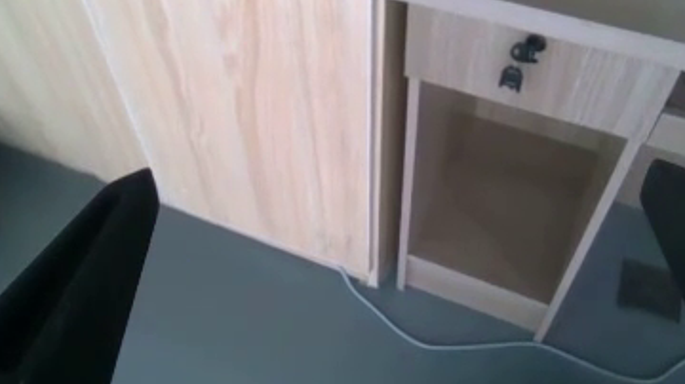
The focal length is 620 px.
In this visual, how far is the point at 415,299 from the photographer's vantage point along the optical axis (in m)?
1.238

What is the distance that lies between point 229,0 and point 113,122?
44.2cm

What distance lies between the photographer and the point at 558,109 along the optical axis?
0.763m

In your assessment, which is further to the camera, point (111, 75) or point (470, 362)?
point (470, 362)

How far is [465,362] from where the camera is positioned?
3.801 ft

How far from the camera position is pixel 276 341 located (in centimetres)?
118.4

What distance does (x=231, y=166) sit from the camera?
1095mm

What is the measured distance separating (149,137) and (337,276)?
0.452 m

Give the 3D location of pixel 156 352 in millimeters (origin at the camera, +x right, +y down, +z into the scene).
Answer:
(-349, 301, 1168)

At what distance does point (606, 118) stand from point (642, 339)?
619 mm

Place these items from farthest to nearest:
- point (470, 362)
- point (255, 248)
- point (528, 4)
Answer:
point (255, 248), point (470, 362), point (528, 4)

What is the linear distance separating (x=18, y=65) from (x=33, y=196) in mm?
346

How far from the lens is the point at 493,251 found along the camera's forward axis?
1.156 metres

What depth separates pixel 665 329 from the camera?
119.2 cm

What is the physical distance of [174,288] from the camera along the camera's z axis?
4.118 feet

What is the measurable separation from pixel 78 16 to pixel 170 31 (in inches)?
6.77

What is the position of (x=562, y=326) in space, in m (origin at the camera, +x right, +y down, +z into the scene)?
(0.415, 0.256, 1.200)

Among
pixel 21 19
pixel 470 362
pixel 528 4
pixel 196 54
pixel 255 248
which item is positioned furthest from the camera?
pixel 255 248

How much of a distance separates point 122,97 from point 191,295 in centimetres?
40.9

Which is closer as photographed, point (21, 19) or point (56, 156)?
point (21, 19)

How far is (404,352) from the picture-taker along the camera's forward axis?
1.170 m

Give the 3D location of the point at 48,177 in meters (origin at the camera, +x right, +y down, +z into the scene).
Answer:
(-0.660, -0.031, 1.405)
